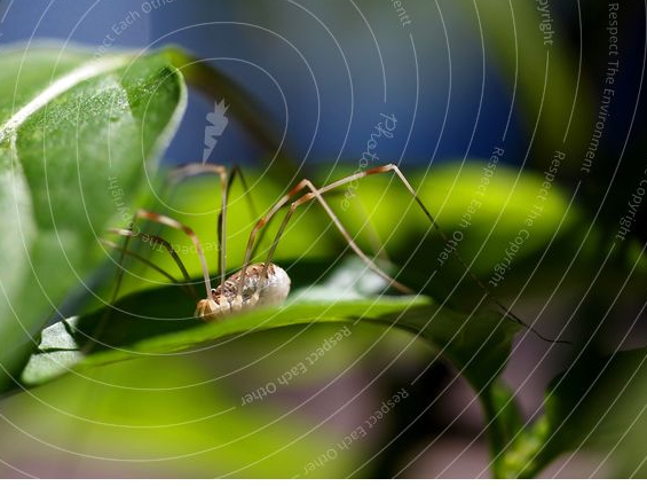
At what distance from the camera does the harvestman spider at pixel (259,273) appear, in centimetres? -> Roughly 8.0 cm from the viewpoint.
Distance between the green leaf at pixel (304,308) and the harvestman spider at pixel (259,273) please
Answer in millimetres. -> It comes to 10 mm.
